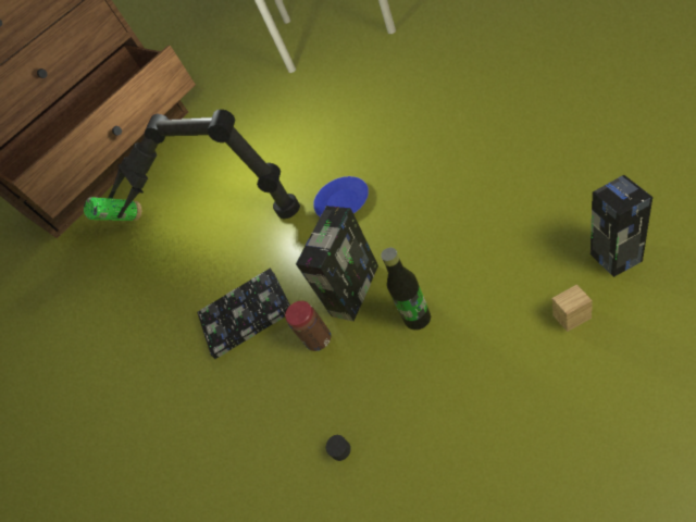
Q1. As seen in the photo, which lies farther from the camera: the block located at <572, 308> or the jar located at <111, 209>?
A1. jar

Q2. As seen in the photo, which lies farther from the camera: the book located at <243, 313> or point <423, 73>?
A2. point <423, 73>

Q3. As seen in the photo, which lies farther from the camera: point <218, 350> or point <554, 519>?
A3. point <218, 350>

